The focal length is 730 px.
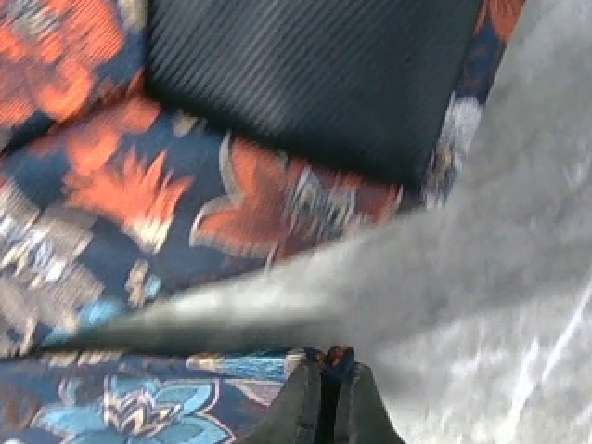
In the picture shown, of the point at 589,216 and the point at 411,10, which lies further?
the point at 589,216

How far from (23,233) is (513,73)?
0.090 m

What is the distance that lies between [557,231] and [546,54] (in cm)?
3.5

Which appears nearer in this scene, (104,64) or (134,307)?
(104,64)

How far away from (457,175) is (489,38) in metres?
0.027

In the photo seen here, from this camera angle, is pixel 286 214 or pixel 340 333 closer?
pixel 286 214

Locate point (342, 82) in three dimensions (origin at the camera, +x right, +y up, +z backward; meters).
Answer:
(0.007, 0.021, -0.116)

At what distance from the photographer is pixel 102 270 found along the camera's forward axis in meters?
0.139

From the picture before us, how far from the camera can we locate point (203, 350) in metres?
0.158

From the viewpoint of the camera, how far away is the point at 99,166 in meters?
0.126

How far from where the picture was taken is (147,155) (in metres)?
0.124

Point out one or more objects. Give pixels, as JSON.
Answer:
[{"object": "tie", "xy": [12, 17]}]

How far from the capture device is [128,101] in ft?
0.399

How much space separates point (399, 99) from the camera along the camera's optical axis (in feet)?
0.382

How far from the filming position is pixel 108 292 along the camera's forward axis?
0.467 ft

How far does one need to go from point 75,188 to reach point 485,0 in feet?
0.241

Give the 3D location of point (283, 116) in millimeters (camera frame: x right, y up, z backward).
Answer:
(-2, 17, -119)

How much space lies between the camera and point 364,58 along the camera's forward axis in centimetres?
11.3
